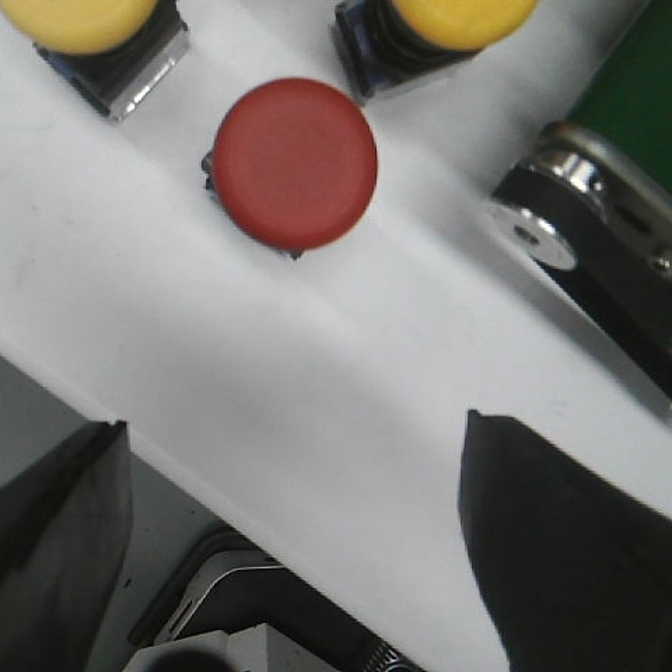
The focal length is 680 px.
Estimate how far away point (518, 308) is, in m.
0.240
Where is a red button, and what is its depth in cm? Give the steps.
Location: (296, 157)
Endpoints: (235, 104), (354, 223)
Apparent span = √((354 - 235)² + (223 - 104)²) = 168 px
Actual span ≈ 3.8 cm
Distance = focal length × actual span / apparent span = 680 × 3.8 / 168 = 15.4 cm
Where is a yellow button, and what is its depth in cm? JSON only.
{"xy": [67, 27], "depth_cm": 14.8}
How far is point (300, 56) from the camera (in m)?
0.226
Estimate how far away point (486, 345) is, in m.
0.240
